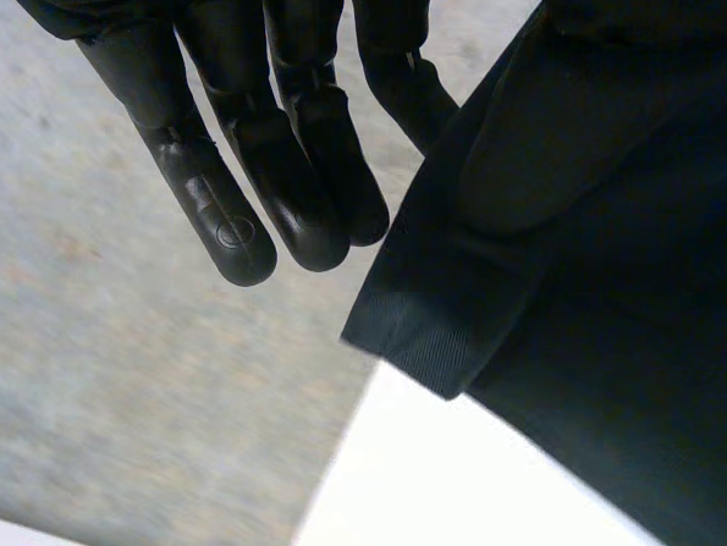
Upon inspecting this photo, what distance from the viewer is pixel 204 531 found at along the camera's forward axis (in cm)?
61.3

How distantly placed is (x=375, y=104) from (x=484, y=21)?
7.86 inches

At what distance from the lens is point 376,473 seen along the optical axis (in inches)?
20.10

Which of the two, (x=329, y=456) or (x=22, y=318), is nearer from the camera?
(x=22, y=318)

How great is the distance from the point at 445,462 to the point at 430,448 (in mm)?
32

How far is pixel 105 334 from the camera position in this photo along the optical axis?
577 mm

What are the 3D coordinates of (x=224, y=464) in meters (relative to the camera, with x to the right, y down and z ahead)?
(-0.179, 0.247, 0.615)

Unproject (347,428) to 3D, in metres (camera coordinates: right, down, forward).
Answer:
(-0.021, 0.209, 0.643)

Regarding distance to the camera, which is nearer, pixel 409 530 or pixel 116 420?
pixel 409 530

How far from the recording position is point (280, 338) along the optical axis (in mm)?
622

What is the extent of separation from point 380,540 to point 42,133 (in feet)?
1.882

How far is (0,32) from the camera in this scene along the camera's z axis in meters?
0.538

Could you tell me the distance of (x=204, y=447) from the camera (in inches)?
23.96

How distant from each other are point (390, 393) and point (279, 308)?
179 millimetres

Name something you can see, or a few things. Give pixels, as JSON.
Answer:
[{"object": "shorts", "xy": [613, 286]}]

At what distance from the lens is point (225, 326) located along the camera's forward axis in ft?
1.991

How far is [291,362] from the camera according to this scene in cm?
62.7
